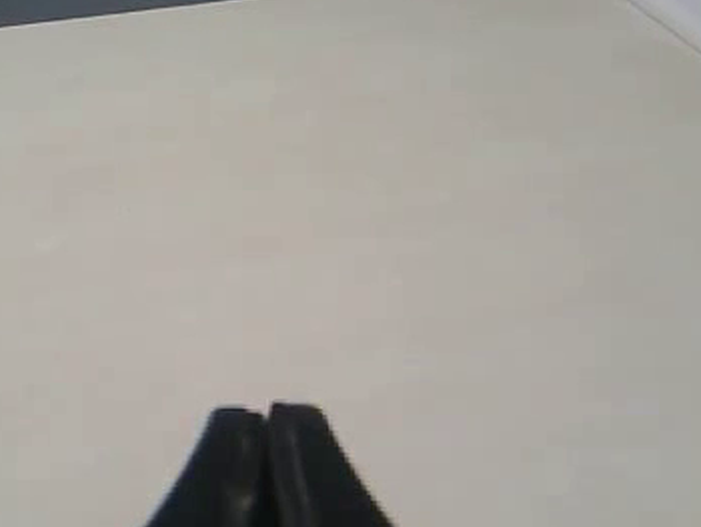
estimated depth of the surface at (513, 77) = 22.6 inches
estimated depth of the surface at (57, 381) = 14.7 inches
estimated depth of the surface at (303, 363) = 15.2 inches
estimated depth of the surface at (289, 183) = 19.1 inches
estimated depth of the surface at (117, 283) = 16.6 inches
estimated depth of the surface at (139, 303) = 16.2 inches
